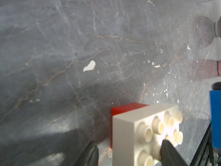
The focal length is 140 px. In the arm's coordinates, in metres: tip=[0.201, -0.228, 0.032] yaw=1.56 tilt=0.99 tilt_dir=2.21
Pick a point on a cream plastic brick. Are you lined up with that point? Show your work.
Cream plastic brick: pixel (135, 133)
Where the gripper would land if lowered vertically: (128, 144)
Gap right in the picture ≈ -0.007 m, ignoring height (the point only appears right of the landing spot because of the viewpoint)
Gap up in the picture ≈ 0.012 m
Picture right, in the arm's axes = (cos(yaw), sin(yaw)) = (cos(1.56), sin(1.56)) = (0.011, 1.000)
Picture up, in the arm's axes = (-sin(yaw), cos(yaw)) = (-1.000, 0.011)
Move = gap right · picture right + gap up · picture up = -0.007 · (0.011, 1.000) + 0.012 · (-1.000, 0.011) = (-0.012, -0.007) m
New position = tip + move = (0.201, -0.228) + (-0.012, -0.007) = (0.189, -0.235) m
Distance to move = √((-0.012)² + (-0.007)²) = 0.014 m
Lined up (within 0.02 m)? 0.014 < 0.02, so yes
